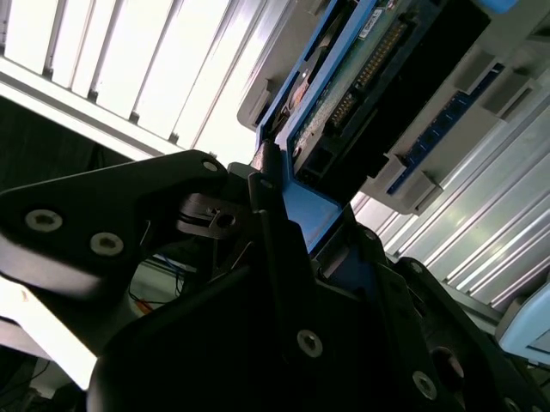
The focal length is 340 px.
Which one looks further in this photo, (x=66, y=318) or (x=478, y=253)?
(x=478, y=253)

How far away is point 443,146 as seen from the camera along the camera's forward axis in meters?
0.32

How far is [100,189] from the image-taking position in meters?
0.08

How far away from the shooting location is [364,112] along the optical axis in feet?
0.40

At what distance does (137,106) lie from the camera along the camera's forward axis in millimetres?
312

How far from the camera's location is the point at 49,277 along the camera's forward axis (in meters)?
0.07

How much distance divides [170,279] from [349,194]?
1304 mm

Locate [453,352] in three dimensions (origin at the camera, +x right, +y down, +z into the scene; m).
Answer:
(0.053, 0.044, 0.100)

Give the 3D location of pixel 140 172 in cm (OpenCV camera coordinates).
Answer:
(-3.7, -0.9, 9.5)

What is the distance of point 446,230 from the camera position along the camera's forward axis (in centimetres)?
37.6

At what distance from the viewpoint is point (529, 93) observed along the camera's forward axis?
26.9cm

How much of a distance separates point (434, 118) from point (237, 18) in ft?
0.62

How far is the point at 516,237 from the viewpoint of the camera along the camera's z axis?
1.243 feet

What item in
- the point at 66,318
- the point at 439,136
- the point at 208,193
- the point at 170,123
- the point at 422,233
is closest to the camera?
the point at 66,318

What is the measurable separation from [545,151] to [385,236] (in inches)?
6.78

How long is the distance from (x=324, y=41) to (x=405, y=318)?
0.17 m

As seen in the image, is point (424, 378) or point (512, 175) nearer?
point (424, 378)

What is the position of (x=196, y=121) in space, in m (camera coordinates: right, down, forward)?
(-0.072, -0.076, 0.318)

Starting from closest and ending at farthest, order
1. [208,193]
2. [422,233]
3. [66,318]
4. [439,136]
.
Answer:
[66,318] → [208,193] → [439,136] → [422,233]

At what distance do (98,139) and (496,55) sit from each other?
352 millimetres

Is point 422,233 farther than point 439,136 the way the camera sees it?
Yes

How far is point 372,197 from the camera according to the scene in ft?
1.14

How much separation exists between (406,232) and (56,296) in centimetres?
36.4
